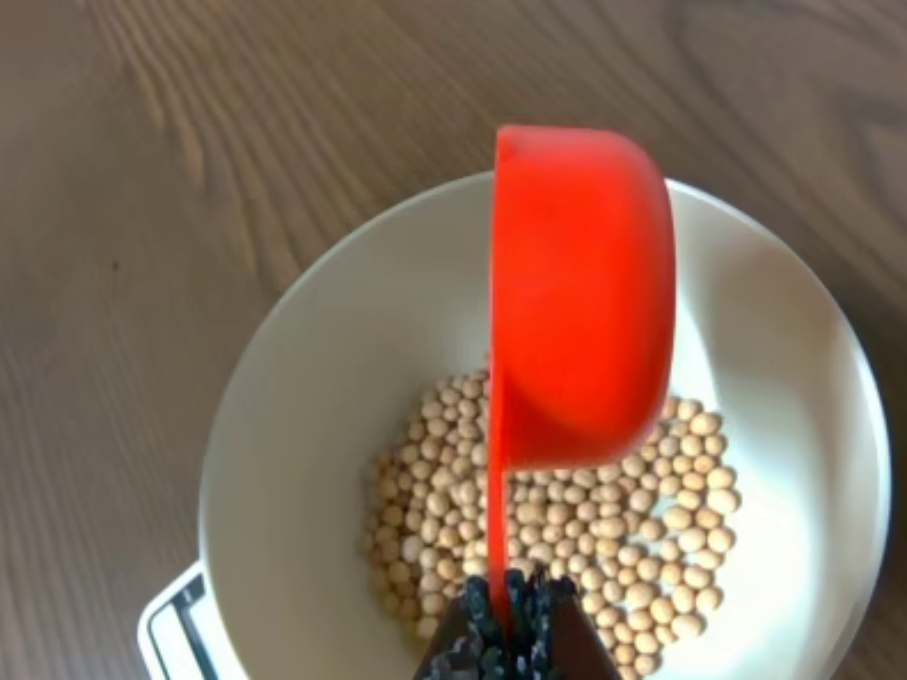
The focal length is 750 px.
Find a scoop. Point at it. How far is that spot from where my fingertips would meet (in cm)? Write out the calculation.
Where the fingertips would meet: pixel (490, 660), depth ≈ 9.5 cm
Scoop: pixel (582, 264), depth ≈ 10.5 cm
Ahead = object depth − fingertip depth = 10.5 − 9.5 = 1.0 cm
Right of the fingertips ≈ 1.3 cm
Down from the fingertips ≈ -5.2 cm
Total distance = √(ahead² + right² + down²) = √(1.0² + 1.3² + (-5.2)²) = 5.5 cm
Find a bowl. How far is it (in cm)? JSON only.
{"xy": [374, 326], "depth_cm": 23.6}
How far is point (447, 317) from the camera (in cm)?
24.7
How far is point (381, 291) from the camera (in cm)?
23.1
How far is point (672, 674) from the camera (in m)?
0.201
